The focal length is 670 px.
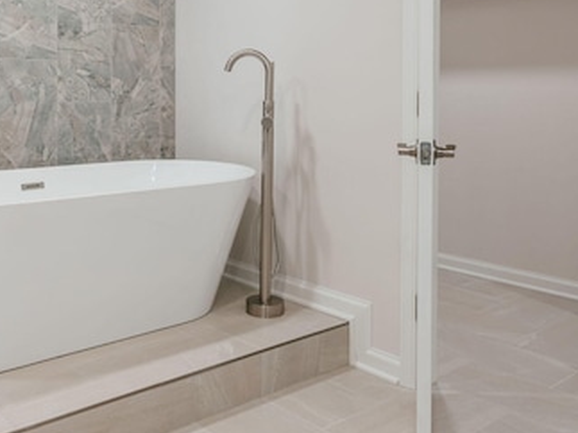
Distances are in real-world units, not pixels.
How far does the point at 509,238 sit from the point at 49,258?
2.93 metres

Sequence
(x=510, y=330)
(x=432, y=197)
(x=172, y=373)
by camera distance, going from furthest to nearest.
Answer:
(x=510, y=330)
(x=172, y=373)
(x=432, y=197)

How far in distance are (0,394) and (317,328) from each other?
1277 mm

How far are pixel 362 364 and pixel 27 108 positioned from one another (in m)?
1.95

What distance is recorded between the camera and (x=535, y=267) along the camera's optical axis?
13.7 ft

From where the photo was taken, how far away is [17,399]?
205cm

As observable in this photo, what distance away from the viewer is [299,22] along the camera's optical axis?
9.93 ft

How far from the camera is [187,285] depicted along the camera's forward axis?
2.77m

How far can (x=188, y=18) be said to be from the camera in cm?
363

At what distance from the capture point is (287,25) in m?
3.08

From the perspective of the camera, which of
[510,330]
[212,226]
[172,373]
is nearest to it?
[172,373]

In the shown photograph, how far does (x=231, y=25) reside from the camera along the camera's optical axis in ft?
11.1

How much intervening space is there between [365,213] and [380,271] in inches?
9.5

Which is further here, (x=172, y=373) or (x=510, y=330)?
(x=510, y=330)

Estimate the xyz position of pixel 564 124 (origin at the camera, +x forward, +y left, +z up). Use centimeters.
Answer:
(396, -151, 52)

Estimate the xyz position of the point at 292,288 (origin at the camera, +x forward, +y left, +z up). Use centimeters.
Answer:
(321, -1, -33)

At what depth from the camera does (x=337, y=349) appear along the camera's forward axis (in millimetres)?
2900

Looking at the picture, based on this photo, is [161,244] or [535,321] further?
[535,321]

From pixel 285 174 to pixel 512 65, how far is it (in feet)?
5.80

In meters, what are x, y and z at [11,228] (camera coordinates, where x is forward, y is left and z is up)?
(2.12, 0.92, -0.04)

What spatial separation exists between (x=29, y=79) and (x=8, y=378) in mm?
1556

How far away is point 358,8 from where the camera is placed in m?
2.79

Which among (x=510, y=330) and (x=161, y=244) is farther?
(x=510, y=330)
